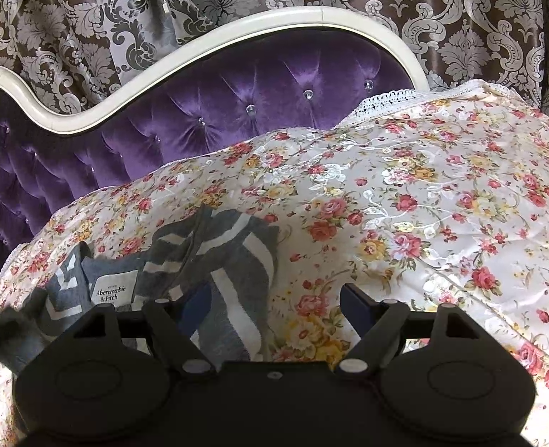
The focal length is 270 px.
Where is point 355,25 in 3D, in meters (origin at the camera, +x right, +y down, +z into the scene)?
(0.127, -0.314, 0.322)

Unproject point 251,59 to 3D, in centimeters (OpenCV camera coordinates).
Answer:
(-3.4, -24.7, 34.8)

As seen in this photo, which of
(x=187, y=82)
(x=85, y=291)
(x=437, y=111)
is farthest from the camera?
(x=187, y=82)

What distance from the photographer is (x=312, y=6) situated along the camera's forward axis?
12.32 inches

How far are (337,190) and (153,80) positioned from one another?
367 millimetres

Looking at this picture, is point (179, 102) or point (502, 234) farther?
point (179, 102)

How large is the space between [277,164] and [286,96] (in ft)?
0.42

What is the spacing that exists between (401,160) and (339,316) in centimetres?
19.3

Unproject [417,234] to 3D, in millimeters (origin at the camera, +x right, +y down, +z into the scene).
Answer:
(118, 9, 198)

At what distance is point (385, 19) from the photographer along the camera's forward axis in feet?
1.04

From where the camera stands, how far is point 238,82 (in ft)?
1.20

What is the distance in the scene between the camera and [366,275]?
0.617 ft

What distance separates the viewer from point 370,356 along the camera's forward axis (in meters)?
0.06

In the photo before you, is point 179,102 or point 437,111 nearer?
point 437,111

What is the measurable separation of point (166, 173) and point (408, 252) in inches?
14.26

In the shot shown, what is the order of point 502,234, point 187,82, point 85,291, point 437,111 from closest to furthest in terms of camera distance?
point 502,234, point 85,291, point 437,111, point 187,82

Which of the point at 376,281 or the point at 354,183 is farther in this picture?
the point at 354,183

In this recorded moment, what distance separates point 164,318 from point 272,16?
1.410ft

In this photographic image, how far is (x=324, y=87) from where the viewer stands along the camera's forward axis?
0.37 metres

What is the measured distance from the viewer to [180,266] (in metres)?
0.24

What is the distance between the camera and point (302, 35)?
0.33 metres

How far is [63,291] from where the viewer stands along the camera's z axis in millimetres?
253

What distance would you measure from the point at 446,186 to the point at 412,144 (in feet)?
0.29
